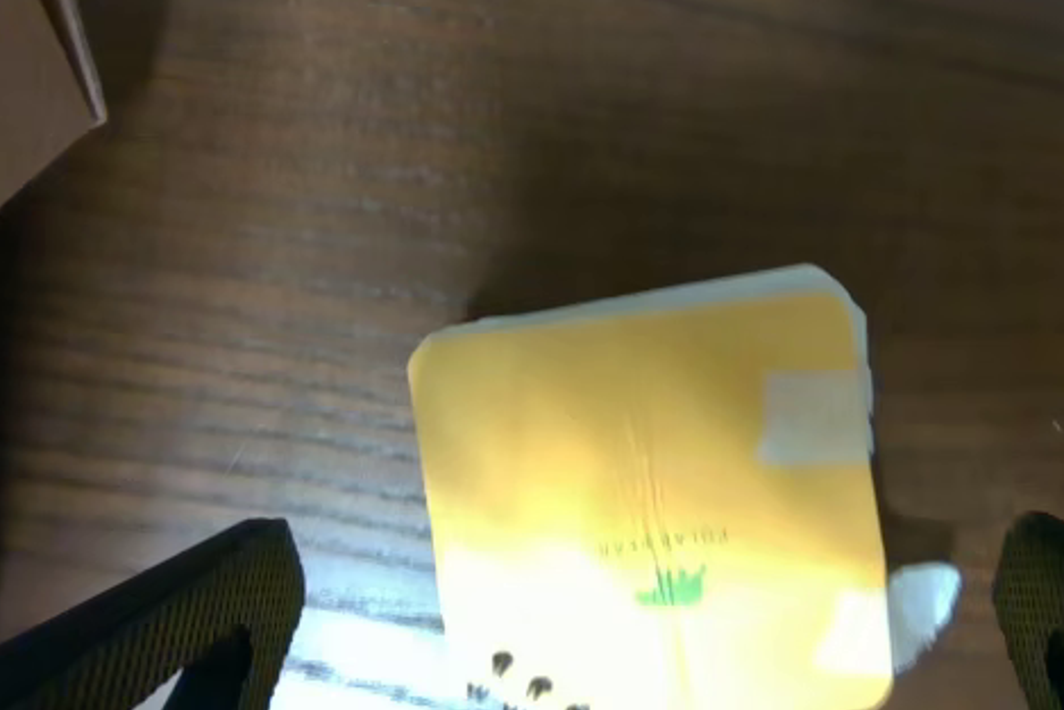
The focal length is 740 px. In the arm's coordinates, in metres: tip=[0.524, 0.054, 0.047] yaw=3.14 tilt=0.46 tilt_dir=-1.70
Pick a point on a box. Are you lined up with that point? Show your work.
Box: pixel (10, 80)
Spot straight below the gripper: (629, 509)
Error right in the image ≈ -0.099 m
Error up in the image ≈ 0.070 m
Image right, in the arm's axes = (cos(yaw), sin(yaw)) = (cos(3.14), sin(3.14)) = (-1.000, 0.002)
Image up, in the arm's axes = (-sin(yaw), cos(yaw)) = (-0.002, -1.000)
Move = error right * image right + error up * image up = -0.099 * (-1.000, 0.002) + 0.070 * (-0.002, -1.000) = (0.099, -0.070) m
New position = tip + move = (0.524, 0.054) + (0.099, -0.070) = (0.623, -0.016) m
Length of the move = sqrt(0.099^2 + (-0.070)^2) = 0.121 m
Lined up (within 0.02 m)? 0.121 >= 0.02, so no
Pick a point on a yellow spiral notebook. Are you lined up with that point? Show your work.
Yellow spiral notebook: pixel (645, 420)
Spot straight below the gripper: (629, 509)
Error right in the image ≈ 0.002 m
Error up in the image ≈ 0.015 m
Image right, in the arm's axes = (cos(yaw), sin(yaw)) = (cos(3.14), sin(3.14)) = (-1.000, 0.002)
Image up, in the arm's axes = (-sin(yaw), cos(yaw)) = (-0.002, -1.000)
Move = error right * image right + error up * image up = 0.002 * (-1.000, 0.002) + 0.015 * (-0.002, -1.000) = (-0.002, -0.015) m
New position = tip + move = (0.524, 0.054) + (-0.002, -0.015) = (0.522, 0.039) m
Length of the move = sqrt((-0.002)^2 + (-0.015)^2) = 0.015 m
Lined up (within 0.02 m)? 0.015 < 0.02, so yes
